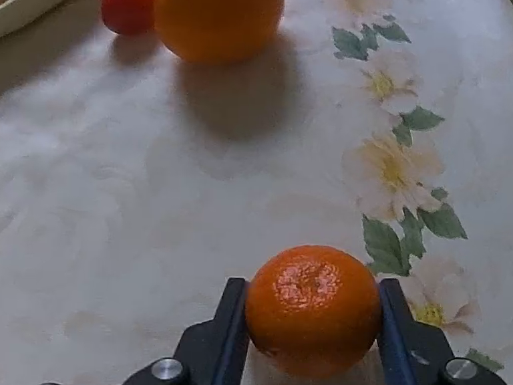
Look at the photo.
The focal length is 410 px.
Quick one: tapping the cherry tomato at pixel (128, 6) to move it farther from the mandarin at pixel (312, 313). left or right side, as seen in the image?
right
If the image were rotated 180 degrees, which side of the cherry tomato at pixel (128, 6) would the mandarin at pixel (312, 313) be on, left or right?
left
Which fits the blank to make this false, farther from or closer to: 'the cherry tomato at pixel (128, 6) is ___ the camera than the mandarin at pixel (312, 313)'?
closer to
